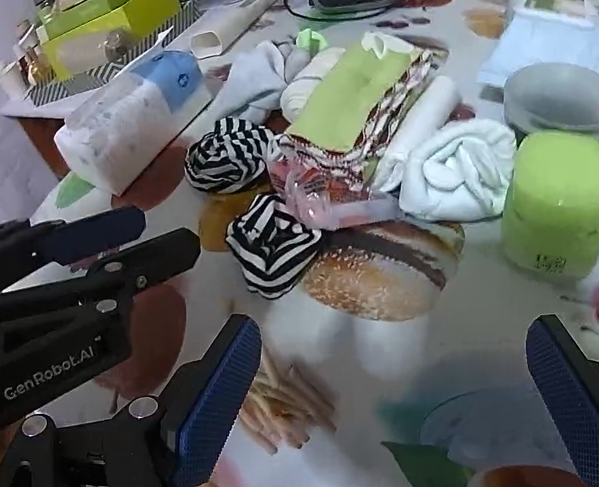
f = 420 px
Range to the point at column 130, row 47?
Roughly 56.5 cm from the viewpoint.

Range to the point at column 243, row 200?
Roughly 29.0 cm from the viewpoint.

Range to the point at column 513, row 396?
Roughly 15.5 cm from the viewpoint.

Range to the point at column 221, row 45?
Roughly 46.8 cm from the viewpoint.

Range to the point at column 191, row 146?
Roughly 32.9 cm from the viewpoint.

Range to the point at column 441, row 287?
Roughly 20.1 cm from the viewpoint.

